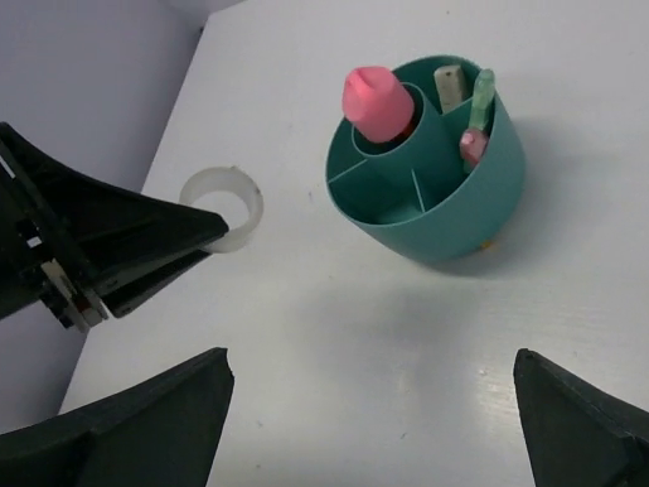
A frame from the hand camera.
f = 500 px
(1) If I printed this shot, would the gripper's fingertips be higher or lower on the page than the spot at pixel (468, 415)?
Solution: higher
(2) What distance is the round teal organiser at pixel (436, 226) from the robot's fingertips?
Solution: 0.220 metres
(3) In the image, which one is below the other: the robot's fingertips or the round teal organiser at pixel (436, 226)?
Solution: the robot's fingertips
